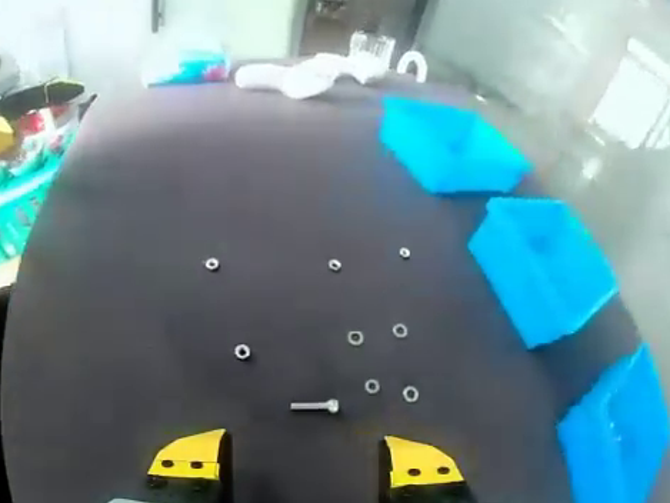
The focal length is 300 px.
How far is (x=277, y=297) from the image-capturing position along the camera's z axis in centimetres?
17.9

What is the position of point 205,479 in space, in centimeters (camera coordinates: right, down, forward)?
(-3.6, 6.2, 6.0)

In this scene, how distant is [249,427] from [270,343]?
1.93 inches

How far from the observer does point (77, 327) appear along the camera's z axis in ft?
0.443

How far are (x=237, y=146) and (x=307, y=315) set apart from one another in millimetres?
189

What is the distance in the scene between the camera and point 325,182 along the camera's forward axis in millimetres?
259

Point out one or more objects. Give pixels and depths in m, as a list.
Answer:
- dark table [110,229]: 0.186 m
- screw [315,406]: 0.140 m

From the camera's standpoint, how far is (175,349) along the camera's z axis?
145mm

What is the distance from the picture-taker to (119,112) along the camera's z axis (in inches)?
11.99

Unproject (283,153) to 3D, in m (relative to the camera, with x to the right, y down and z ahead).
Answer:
(-0.047, -0.095, 0.278)

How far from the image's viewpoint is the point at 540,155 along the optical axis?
19.87 inches

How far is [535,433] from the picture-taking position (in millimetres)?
151

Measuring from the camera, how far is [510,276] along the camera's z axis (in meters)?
0.208

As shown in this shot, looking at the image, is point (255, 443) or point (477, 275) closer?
point (255, 443)

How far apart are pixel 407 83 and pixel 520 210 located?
1.402ft

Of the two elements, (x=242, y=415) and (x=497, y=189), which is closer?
(x=242, y=415)

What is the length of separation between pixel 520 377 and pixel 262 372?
0.181 m

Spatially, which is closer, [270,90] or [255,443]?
[255,443]
